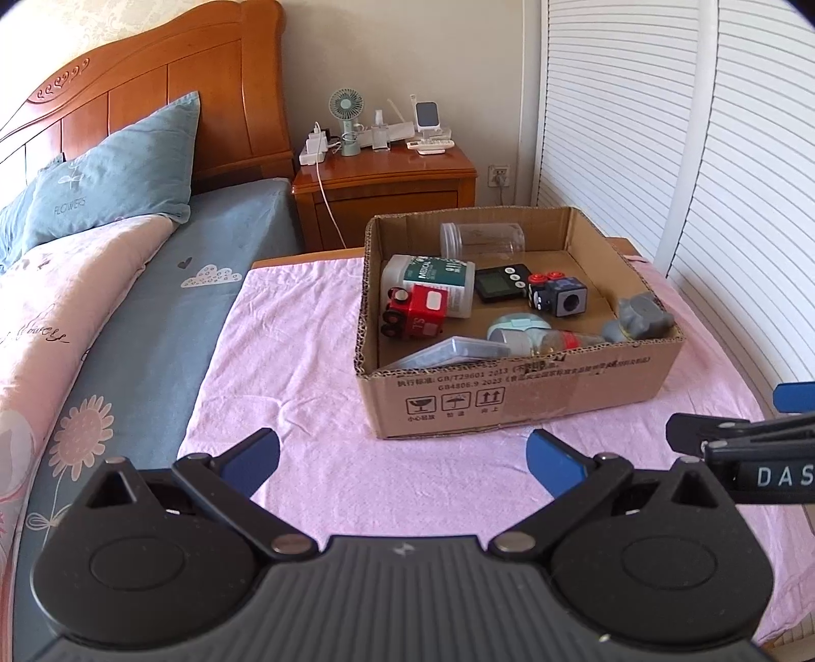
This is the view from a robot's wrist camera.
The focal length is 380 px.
Q: Is the red toy car's width under 95 millimetres?
A. Yes B. No
A: A. Yes
Q: How far does the small fan at [346, 104] sit from the black cube toy at [555, 295]?
A. 599 millimetres B. 387 millimetres C. 1430 millimetres D. 925 millimetres
A: D. 925 millimetres
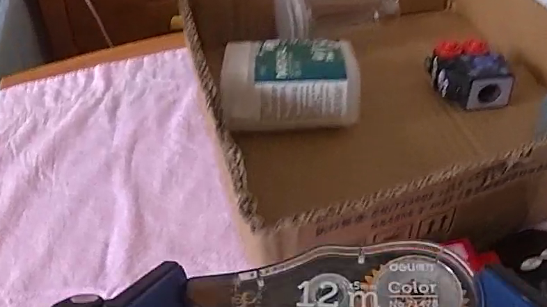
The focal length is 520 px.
Q: Is the black cube toy's width under 90 millimetres?
A. Yes B. No
A: A. Yes
Q: How far does the cardboard box at [464, 189] sit from the black cube toy at [472, 77]?
A. 124 millimetres B. 17 millimetres C. 64 millimetres D. 33 millimetres
A: A. 124 millimetres
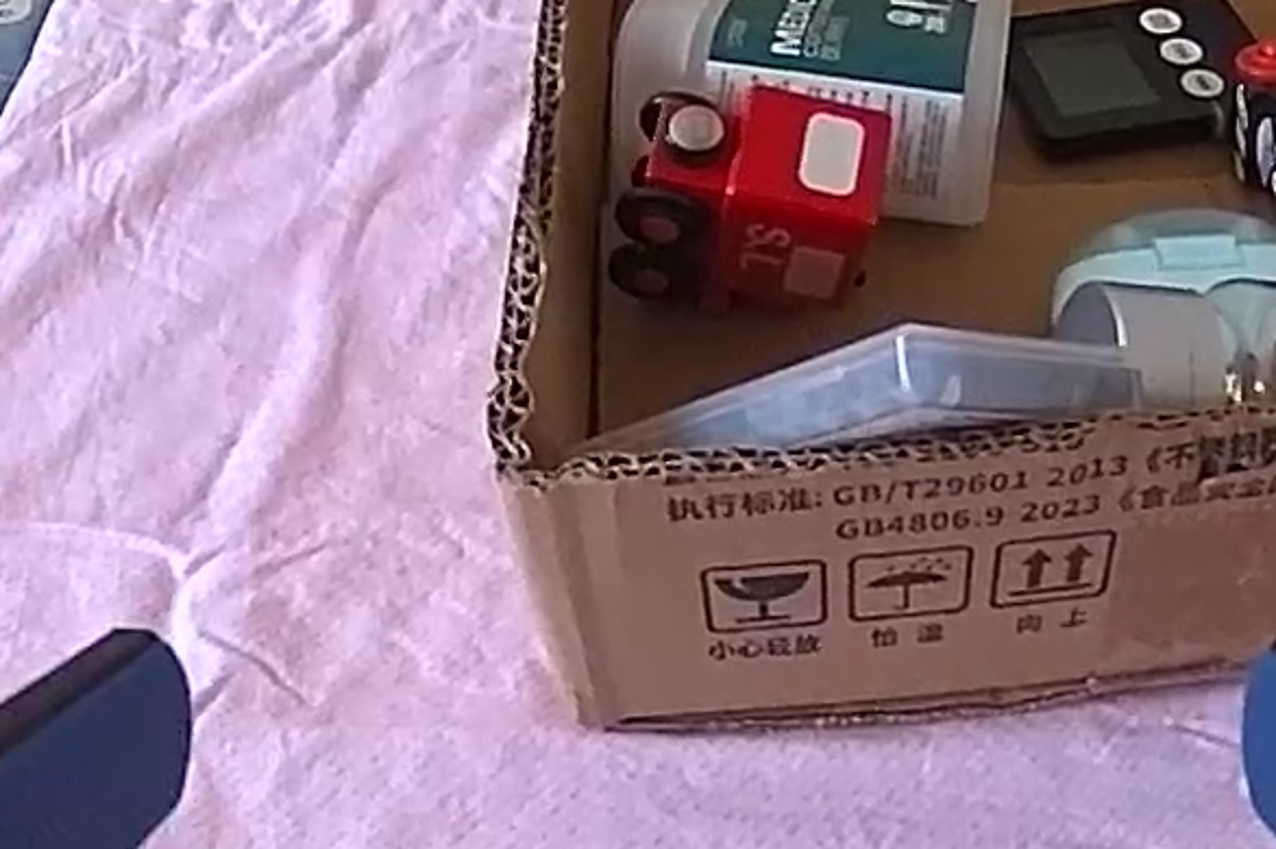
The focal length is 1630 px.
Q: How far does the pink cloth at [173, 408] sit from the black timer at [1129, 72]?
A. 121 millimetres B. 493 millimetres C. 244 millimetres
A: C. 244 millimetres
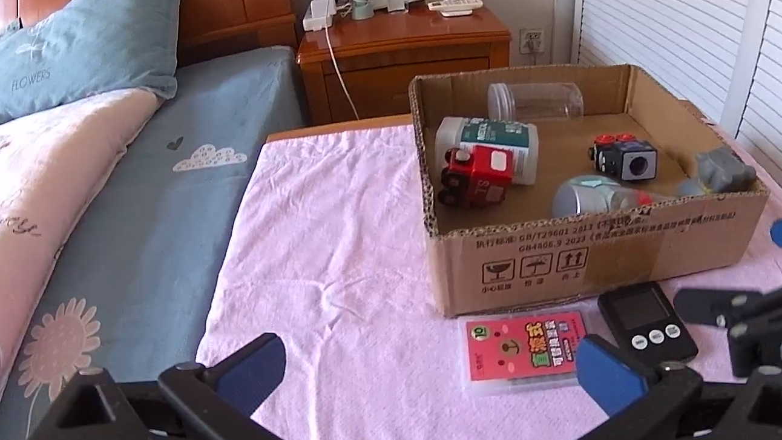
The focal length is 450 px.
Q: How far does the pink cloth at [326, 254] sit from the red toy train at [477, 175]?
A. 91 millimetres B. 136 millimetres
A: B. 136 millimetres
